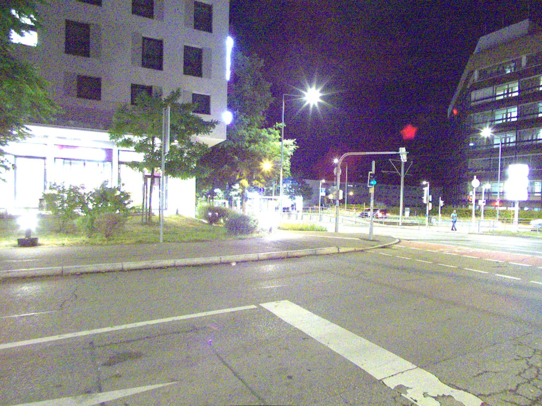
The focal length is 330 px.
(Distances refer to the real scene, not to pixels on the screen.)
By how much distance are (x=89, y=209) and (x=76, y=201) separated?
17.9 inches

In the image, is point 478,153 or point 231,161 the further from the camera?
point 478,153

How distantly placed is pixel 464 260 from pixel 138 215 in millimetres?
13315

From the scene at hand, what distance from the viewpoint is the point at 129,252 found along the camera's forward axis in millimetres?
7627

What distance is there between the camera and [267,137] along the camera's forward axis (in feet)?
102

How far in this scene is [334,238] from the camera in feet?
43.4

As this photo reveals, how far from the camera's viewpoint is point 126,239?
917cm

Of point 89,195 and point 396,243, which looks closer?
point 89,195

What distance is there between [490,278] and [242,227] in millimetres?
7731

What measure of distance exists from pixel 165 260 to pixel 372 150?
64.4ft

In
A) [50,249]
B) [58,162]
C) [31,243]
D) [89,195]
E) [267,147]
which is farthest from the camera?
[267,147]

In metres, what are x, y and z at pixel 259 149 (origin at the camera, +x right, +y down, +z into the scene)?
(-1.03, -4.56, 29.71)

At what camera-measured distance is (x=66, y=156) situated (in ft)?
60.7

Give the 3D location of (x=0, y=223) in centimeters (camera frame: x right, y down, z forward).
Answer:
(-930, 66, 1127)

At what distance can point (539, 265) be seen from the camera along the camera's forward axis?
8838mm

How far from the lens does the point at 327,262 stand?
814 centimetres

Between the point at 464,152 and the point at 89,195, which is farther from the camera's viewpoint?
the point at 464,152

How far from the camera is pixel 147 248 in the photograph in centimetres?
815

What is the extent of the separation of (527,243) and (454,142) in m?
63.8

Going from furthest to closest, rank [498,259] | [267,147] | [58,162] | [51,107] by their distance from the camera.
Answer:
[267,147], [58,162], [498,259], [51,107]

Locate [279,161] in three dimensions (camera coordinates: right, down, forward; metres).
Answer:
(0.72, -3.38, 28.59)

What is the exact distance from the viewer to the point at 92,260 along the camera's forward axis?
263 inches

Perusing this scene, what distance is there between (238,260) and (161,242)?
2.44m
